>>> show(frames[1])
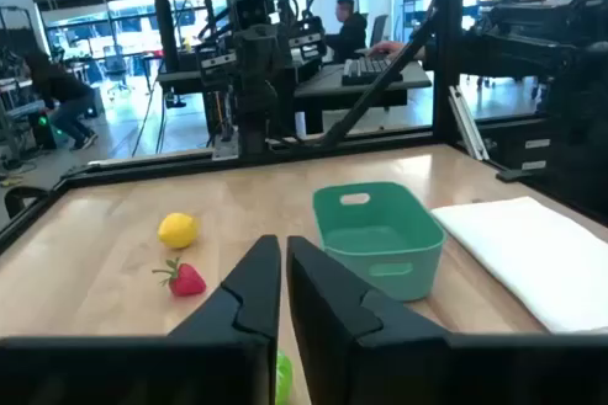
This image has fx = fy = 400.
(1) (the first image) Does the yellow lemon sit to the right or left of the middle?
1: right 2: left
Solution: 2
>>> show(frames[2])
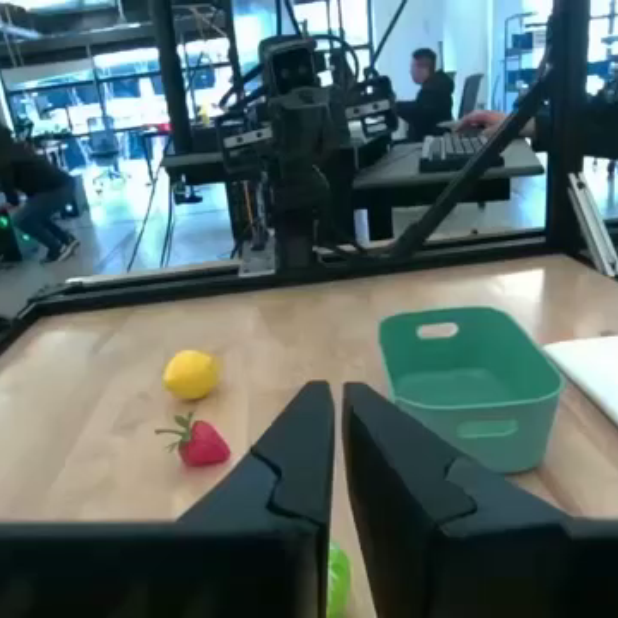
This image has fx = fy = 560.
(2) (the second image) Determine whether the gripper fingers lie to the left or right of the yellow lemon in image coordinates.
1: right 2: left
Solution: 1
